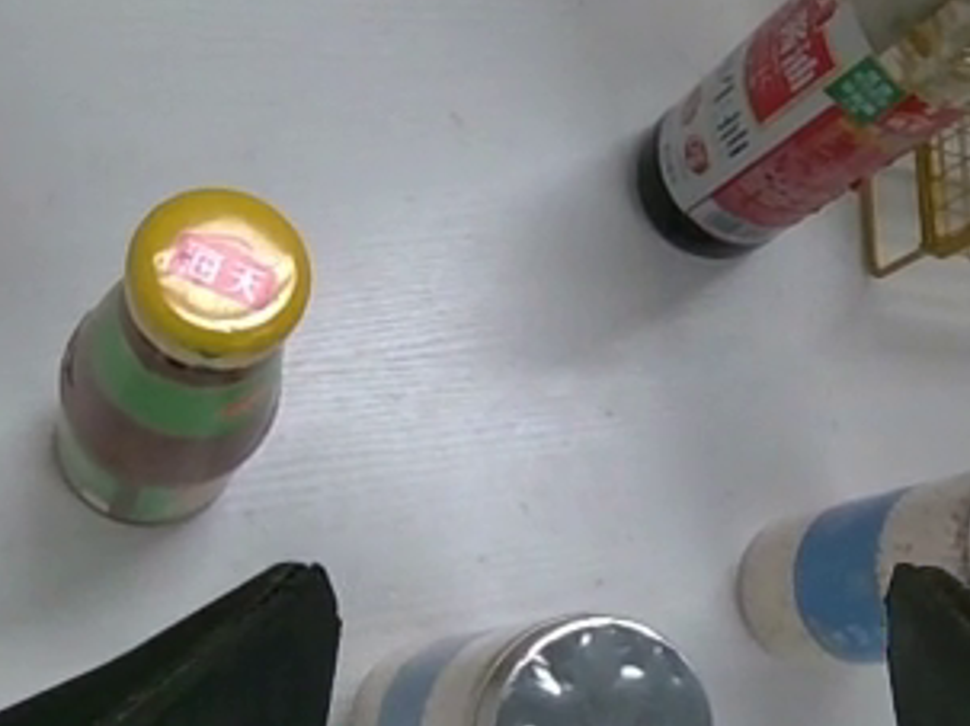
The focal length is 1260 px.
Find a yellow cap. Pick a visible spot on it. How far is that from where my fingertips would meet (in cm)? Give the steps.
Where the fingertips would meet: at (609, 589), depth ~ 14.9 cm
Yellow cap: at (219, 267), depth ~ 23.2 cm
Forward = object depth - fingertip depth = 23.2 - 14.9 = 8.3 cm
Right of the fingertips ~ -7.6 cm
Down from the fingertips ~ -5.1 cm
Distance = sqrt(forward**2 + right**2 + down**2) = sqrt(8.3**2 + (-7.6)**2 + (-5.1)**2) = 12.4 cm
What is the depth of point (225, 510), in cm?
40.5
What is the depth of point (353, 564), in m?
0.420
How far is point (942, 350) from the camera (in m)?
0.548
